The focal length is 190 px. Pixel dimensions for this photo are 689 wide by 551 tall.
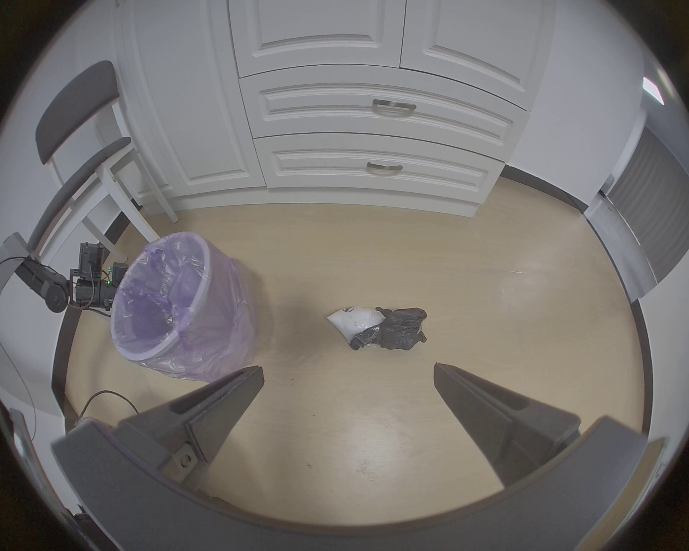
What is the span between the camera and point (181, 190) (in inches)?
22.92

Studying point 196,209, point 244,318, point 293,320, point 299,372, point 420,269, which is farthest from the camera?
point 196,209

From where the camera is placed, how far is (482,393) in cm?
5.5

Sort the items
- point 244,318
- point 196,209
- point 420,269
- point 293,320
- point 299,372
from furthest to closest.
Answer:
point 196,209, point 420,269, point 293,320, point 299,372, point 244,318

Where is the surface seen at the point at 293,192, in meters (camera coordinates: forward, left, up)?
(0.629, 0.183, 0.304)

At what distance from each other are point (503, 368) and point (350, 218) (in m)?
0.65

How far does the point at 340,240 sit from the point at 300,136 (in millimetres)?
333

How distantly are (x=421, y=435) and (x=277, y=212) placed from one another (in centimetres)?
78.7

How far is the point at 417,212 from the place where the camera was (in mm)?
651

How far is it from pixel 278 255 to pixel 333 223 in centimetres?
21.1

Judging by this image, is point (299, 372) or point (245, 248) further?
point (245, 248)

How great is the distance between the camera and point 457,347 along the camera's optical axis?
39.8 centimetres

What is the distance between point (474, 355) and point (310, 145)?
72.1cm

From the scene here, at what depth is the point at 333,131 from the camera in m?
0.43

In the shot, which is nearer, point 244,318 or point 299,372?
point 244,318

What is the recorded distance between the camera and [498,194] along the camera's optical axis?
0.78m

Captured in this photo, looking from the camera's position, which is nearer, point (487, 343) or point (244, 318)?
point (244, 318)

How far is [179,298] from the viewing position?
0.28 metres

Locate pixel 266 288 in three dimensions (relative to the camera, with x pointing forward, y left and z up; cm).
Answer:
(48.2, 21.0, -3.2)

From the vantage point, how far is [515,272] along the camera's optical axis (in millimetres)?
518

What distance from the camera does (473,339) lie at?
406 millimetres

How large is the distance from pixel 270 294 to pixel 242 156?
1.501ft

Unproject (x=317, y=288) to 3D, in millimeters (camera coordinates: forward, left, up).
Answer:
(483, 71, -33)
